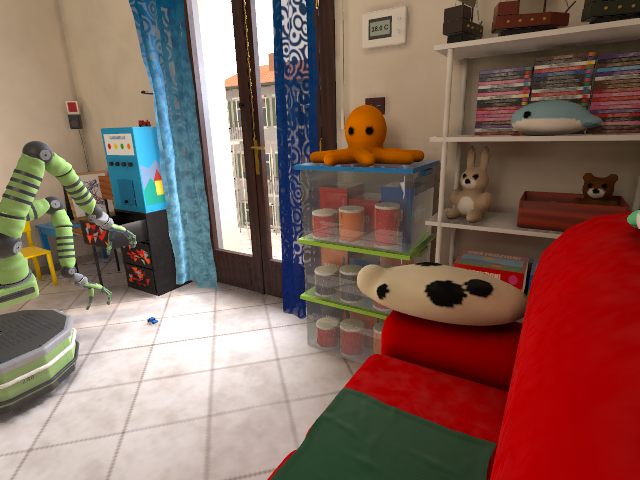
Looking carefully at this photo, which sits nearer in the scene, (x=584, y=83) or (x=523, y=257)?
(x=584, y=83)

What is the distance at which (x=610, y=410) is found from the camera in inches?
12.94

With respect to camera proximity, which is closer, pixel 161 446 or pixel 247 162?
pixel 161 446

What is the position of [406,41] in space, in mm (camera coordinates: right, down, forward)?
(410, -941, 1804)

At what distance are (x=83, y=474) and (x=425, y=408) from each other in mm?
1227

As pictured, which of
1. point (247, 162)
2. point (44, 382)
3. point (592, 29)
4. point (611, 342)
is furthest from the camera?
point (247, 162)

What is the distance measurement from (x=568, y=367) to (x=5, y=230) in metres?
1.889

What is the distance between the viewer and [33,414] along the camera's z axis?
1644 mm

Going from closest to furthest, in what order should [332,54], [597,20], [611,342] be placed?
[611,342]
[597,20]
[332,54]

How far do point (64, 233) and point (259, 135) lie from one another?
123.5 centimetres

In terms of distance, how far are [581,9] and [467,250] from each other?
104.6 centimetres

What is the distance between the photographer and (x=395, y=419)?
38.10 inches

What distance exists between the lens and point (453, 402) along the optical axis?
3.370 feet

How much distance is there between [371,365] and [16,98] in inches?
135.83

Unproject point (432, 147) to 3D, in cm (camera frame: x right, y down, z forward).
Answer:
(55.2, -45.4, 186.6)

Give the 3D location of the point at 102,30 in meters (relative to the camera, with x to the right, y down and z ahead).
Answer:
(-1.677, -1.616, 2.936)

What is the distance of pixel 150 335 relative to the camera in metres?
2.255

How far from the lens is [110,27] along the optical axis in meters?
2.878

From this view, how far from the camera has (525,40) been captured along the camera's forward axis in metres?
1.329

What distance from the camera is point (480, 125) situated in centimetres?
158.4

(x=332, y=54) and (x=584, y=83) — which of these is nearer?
(x=584, y=83)

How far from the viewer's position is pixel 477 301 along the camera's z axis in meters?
1.086

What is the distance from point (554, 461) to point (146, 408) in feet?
5.689
